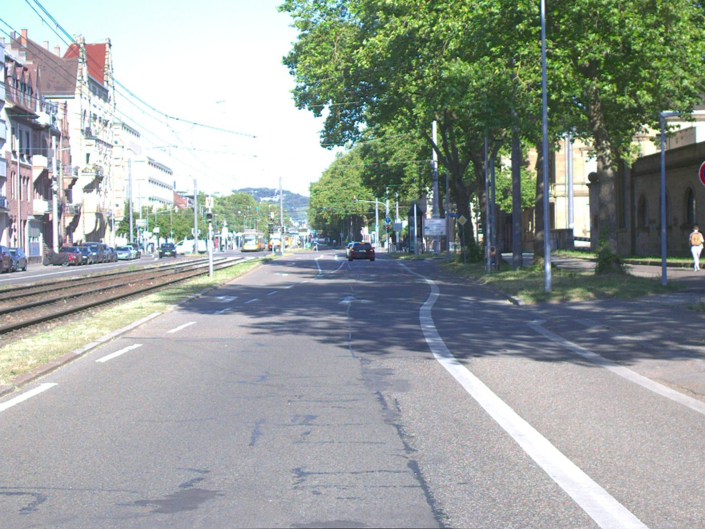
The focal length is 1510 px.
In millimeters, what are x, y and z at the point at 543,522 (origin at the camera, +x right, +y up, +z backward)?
(1050, -1409, -8324)

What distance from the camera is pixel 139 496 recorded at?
9094 millimetres

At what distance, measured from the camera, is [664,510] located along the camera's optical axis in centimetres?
881

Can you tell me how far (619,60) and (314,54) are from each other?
1140 inches

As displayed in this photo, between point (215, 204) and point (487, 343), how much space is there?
39.6m

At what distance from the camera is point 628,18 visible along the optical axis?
4057 centimetres

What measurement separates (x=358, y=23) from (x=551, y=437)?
61318 millimetres

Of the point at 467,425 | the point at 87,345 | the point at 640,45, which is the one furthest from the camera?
the point at 640,45

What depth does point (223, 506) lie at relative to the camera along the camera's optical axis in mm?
8782

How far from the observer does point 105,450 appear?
11.0 meters

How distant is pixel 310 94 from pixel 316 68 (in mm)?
4791

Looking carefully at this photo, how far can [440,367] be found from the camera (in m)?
18.6

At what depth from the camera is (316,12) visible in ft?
235

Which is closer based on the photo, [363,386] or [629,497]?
[629,497]

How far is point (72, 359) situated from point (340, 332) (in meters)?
7.53

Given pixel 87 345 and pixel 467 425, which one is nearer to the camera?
pixel 467 425

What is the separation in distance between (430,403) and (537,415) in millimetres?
1250

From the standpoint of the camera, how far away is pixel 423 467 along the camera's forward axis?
10.3 m

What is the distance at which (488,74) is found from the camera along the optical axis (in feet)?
137

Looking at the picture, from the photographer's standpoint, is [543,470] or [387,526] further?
[543,470]

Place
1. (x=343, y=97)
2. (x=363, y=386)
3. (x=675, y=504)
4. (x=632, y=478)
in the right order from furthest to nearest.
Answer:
(x=343, y=97) → (x=363, y=386) → (x=632, y=478) → (x=675, y=504)

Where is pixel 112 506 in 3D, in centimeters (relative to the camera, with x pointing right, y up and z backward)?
(-140, -140, -882)

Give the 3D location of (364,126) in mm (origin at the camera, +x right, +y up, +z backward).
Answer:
(596, 7010, -77393)
